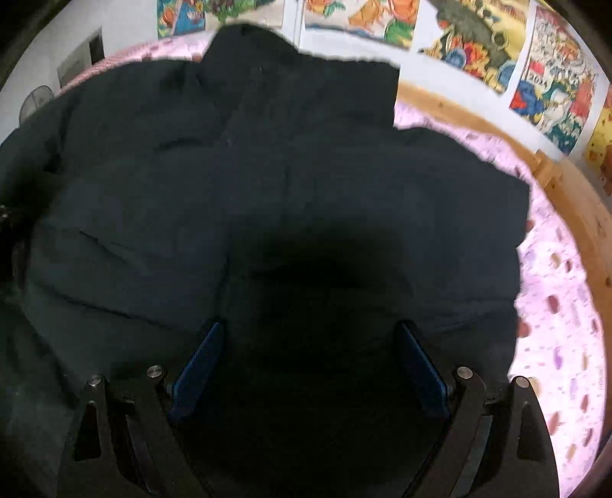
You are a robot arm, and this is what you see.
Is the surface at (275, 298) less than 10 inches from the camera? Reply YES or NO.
YES

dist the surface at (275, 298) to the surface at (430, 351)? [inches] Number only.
3.3

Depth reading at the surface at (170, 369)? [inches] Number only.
3.0

